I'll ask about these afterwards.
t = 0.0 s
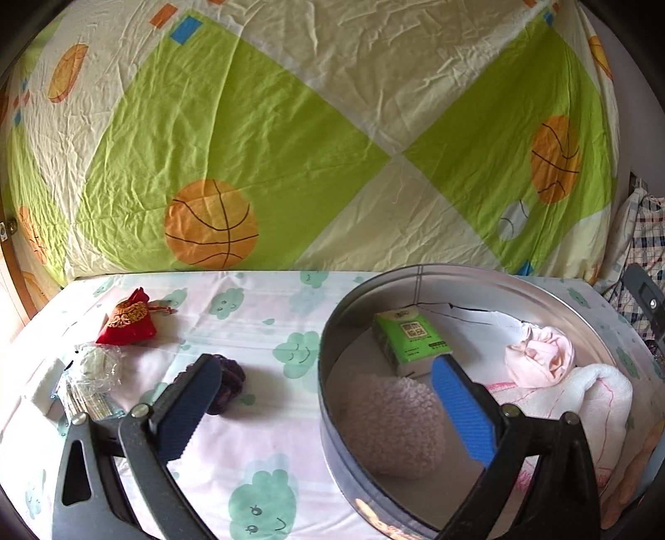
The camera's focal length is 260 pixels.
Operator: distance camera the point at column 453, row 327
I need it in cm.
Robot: 25 centimetres
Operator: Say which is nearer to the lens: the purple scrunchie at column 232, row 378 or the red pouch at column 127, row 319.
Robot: The purple scrunchie
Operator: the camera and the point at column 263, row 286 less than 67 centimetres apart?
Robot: Yes
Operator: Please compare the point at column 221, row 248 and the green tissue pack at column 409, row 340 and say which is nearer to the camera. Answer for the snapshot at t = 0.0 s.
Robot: The green tissue pack at column 409, row 340
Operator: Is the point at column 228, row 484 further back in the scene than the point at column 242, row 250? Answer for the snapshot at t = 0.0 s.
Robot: No
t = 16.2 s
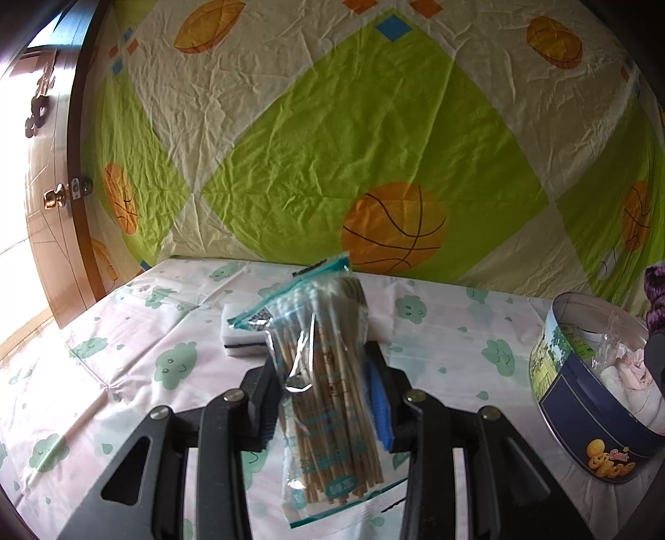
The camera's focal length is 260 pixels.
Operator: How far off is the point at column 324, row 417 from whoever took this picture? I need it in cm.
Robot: 9 centimetres
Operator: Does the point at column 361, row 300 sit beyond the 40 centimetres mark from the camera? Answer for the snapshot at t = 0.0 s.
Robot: No
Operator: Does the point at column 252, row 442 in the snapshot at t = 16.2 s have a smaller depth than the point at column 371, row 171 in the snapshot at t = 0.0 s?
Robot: Yes
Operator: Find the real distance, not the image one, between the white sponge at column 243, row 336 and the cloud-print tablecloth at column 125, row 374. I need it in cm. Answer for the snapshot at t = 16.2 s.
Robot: 14 centimetres
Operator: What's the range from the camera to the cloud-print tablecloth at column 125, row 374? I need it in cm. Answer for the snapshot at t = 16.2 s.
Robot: 19 centimetres
